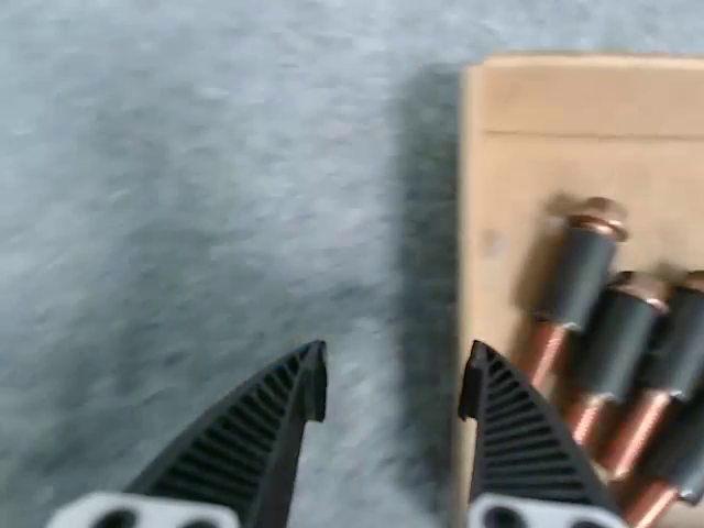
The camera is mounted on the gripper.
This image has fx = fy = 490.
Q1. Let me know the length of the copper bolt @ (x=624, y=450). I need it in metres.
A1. 0.031

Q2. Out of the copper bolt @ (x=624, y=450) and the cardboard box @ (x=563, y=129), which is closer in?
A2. copper bolt

